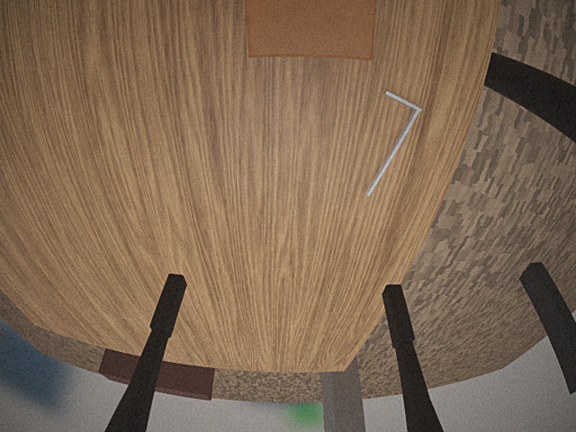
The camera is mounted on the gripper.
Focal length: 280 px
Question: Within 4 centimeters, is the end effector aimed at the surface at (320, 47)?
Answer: nope

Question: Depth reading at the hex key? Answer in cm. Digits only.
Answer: 18.1

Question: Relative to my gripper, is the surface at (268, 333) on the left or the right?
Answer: left

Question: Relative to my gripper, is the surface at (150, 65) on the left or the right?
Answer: left

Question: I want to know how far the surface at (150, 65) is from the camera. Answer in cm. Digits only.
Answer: 14.9

